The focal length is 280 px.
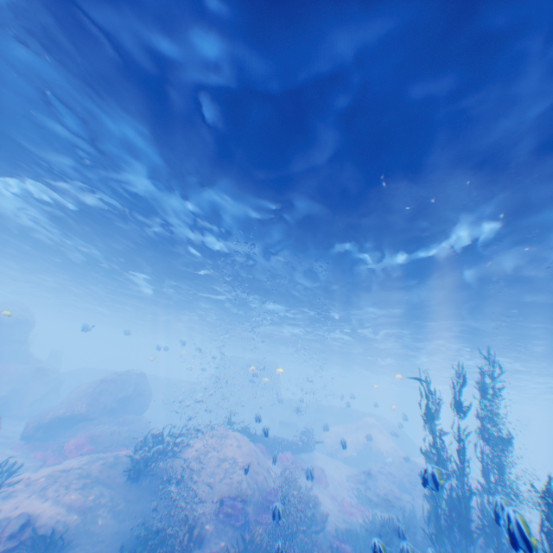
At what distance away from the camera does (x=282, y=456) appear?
60.4 feet

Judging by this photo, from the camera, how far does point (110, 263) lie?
20719 millimetres

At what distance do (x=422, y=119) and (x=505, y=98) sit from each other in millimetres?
1628

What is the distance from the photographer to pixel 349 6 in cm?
528

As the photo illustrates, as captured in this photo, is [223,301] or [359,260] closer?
[359,260]

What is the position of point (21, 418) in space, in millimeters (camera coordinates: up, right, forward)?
(-12595, -22624, 24500)

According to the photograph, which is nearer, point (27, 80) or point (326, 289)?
point (27, 80)

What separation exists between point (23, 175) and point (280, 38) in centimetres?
1310

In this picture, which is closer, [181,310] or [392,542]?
[392,542]

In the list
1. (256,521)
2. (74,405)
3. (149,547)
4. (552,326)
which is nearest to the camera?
(149,547)

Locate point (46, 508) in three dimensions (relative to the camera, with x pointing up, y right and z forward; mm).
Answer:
(-7899, -7840, 9414)

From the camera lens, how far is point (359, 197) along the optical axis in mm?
9836

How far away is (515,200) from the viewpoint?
873 cm

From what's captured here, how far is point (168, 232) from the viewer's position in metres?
14.8

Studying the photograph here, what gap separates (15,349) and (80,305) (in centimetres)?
988

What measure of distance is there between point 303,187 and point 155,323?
38.0 meters

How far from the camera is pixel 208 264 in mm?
17688

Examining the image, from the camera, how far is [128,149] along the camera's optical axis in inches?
383

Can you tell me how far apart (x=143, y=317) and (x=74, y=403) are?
19.4 m

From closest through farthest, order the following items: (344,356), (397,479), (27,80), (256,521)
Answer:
(27,80), (256,521), (397,479), (344,356)

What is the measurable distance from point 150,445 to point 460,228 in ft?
55.0

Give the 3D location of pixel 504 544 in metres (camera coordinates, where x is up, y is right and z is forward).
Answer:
(-8.96, 7.60, 9.23)

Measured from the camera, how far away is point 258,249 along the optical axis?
1462cm
